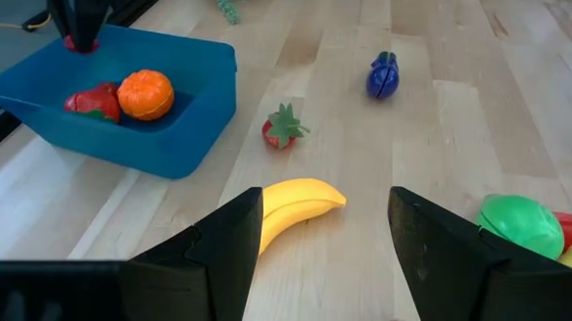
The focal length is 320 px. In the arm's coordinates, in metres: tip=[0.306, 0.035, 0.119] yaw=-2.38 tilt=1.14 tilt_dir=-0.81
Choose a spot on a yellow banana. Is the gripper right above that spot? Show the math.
Yellow banana: at (296, 208)
Spot straight below the gripper: (317, 319)
Error right in the picture ~ -0.013 m
Error up in the picture ~ 0.063 m
Picture right, in the arm's axes = (cos(yaw), sin(yaw)) = (cos(-2.38), sin(-2.38)) = (-0.724, -0.690)
Picture up, in the arm's axes = (-sin(yaw), cos(yaw)) = (0.690, -0.724)
Move = error right * picture right + error up * picture up = -0.013 * (-0.724, -0.690) + 0.063 * (0.690, -0.724) = (0.053, -0.037) m
Goal = tip + move = (0.306, 0.035) + (0.053, -0.037) = (0.359, -0.002) m
Distance to move = sqrt(0.053**2 + (-0.037)**2) = 0.065 m
Lined up (within 0.02 m)? 0.065 >= 0.02, so no
